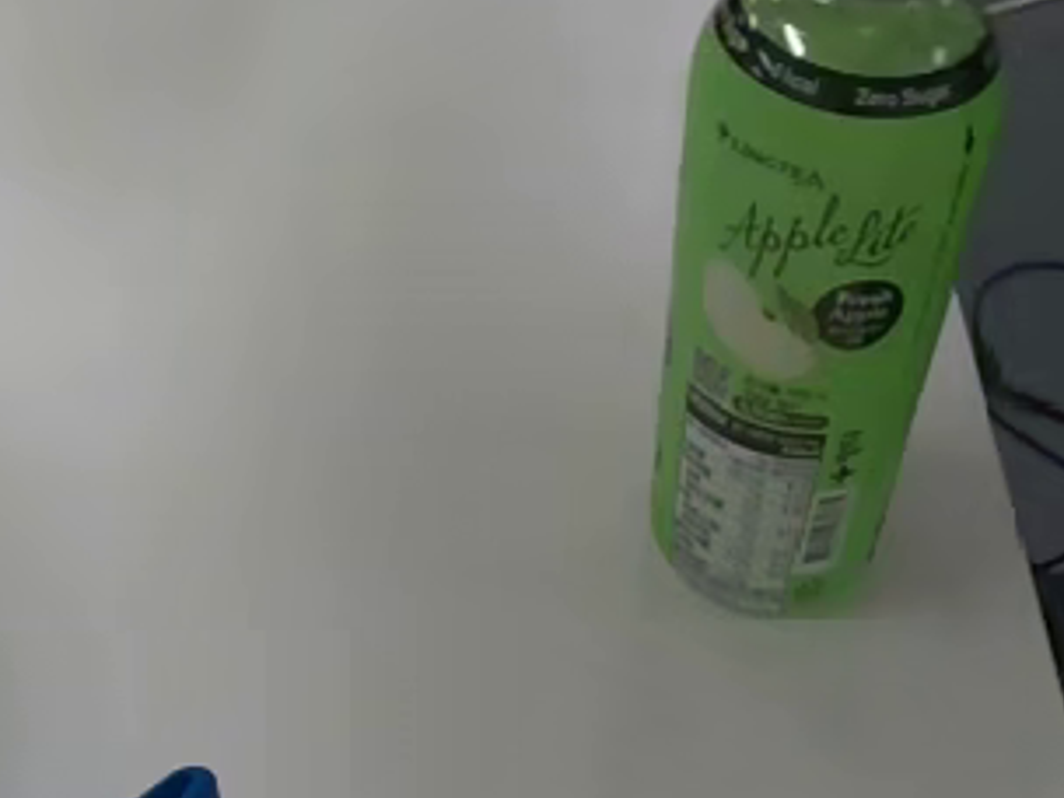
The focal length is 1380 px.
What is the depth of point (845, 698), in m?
0.352
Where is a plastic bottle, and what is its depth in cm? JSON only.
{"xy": [838, 131], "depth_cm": 24.9}
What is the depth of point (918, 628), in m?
0.369
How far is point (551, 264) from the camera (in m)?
0.450
